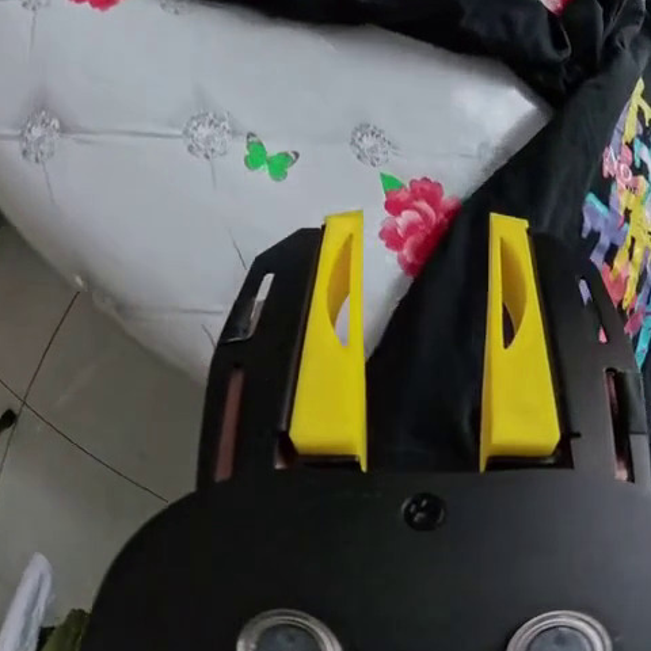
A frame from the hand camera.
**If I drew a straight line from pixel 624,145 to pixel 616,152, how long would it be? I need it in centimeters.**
about 2.5 cm

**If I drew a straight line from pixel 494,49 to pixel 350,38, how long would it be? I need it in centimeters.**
about 13.1 cm

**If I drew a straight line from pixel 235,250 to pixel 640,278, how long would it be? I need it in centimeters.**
about 40.7 cm

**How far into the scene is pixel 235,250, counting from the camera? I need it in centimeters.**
about 23.7 cm

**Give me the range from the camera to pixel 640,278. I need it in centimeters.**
about 32.0 cm

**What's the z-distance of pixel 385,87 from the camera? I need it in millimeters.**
about 250 mm

